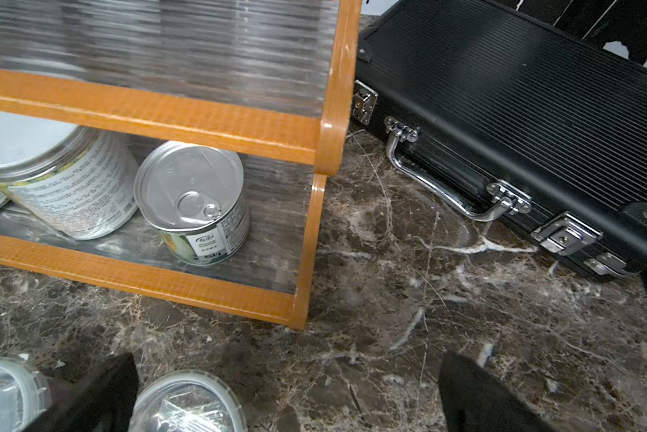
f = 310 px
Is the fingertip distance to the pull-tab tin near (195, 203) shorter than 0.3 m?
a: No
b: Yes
b: Yes
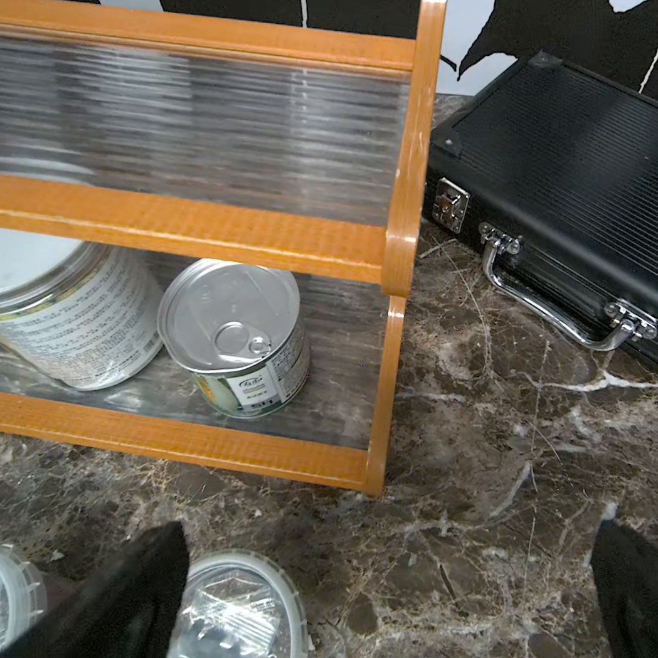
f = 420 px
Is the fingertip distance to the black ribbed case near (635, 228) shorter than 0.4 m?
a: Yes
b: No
a: Yes
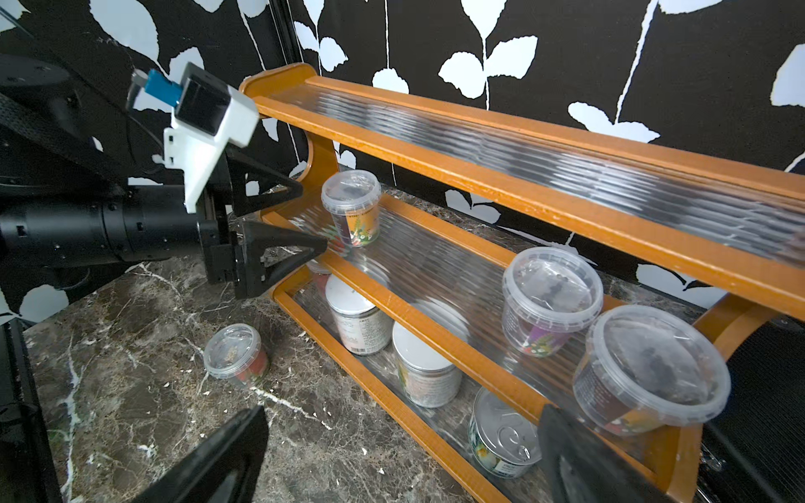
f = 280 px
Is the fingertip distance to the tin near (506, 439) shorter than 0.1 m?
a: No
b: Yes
a: No
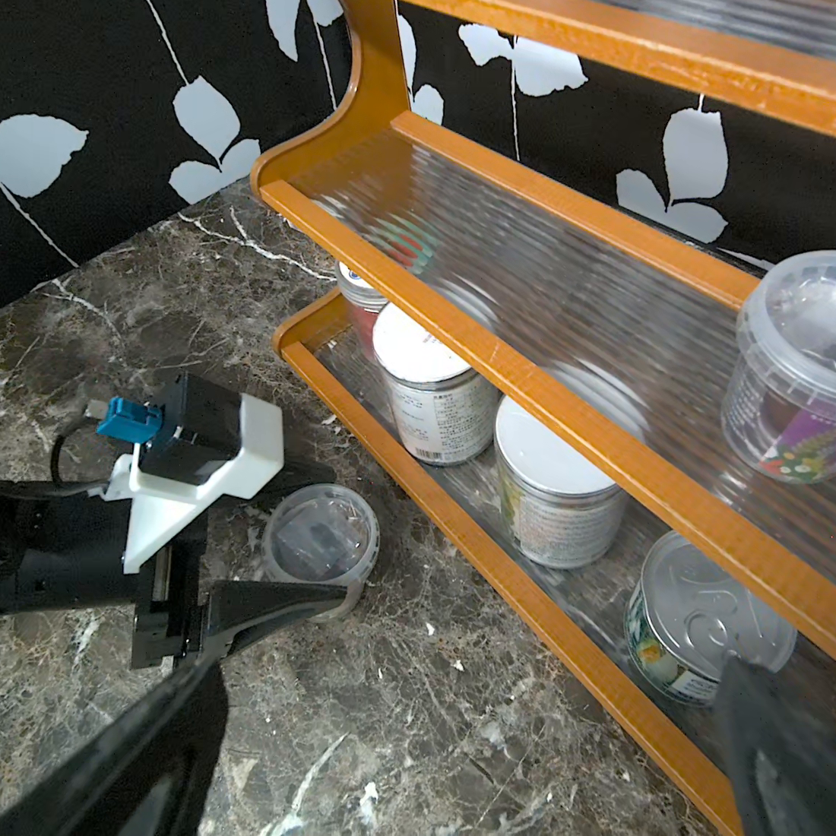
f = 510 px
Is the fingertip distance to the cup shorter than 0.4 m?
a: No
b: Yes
b: Yes
